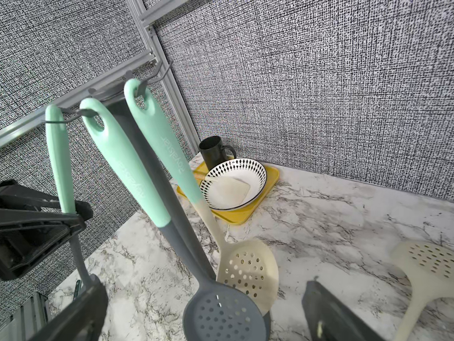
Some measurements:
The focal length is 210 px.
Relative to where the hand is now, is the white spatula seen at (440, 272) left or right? Right, as far as I can tell.
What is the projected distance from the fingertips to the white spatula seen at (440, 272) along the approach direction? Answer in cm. I'd say 15.4cm.
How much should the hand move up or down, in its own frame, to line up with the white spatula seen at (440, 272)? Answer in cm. The gripper should go 16.3cm down.
